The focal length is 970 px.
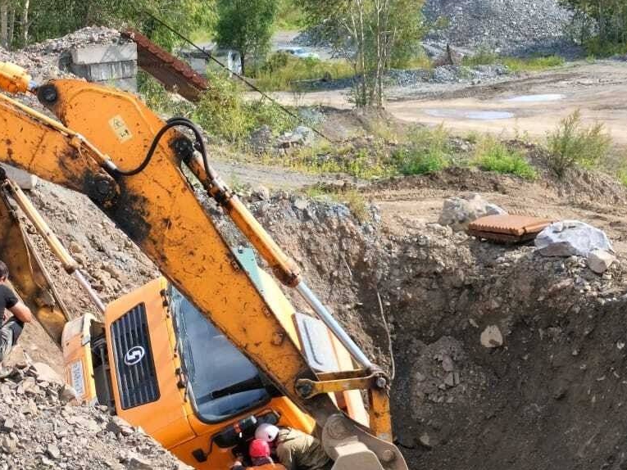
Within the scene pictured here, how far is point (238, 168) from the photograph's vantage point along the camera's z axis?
1514 centimetres

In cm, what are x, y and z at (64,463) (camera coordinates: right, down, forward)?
(-138, 126, 535)

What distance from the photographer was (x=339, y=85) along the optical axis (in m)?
33.8

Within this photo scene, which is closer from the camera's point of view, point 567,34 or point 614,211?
point 614,211

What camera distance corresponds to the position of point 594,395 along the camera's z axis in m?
8.87

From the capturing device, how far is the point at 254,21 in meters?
37.2

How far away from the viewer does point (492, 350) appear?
10.2m

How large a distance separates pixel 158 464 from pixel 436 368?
5220 mm

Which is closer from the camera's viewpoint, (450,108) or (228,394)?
(228,394)

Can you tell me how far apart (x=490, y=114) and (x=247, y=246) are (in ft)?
58.6

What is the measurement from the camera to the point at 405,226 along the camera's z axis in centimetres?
1145

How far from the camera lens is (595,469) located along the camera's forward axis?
8.00 m

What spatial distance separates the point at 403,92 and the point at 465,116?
5.76 m

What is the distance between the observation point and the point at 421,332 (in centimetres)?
1066

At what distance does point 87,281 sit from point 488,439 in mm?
4113

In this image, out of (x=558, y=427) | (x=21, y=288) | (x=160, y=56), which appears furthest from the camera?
(x=160, y=56)

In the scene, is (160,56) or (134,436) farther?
(160,56)

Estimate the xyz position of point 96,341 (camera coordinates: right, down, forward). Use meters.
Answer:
(-1.71, 0.84, 7.61)

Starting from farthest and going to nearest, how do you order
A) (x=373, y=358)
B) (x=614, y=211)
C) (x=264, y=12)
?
(x=264, y=12) > (x=614, y=211) > (x=373, y=358)

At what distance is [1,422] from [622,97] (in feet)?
85.2

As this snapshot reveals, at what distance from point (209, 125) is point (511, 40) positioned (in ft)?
83.6

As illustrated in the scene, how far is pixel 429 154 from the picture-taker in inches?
619

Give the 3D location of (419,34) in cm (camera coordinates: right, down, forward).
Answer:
(336, -637, 3091)
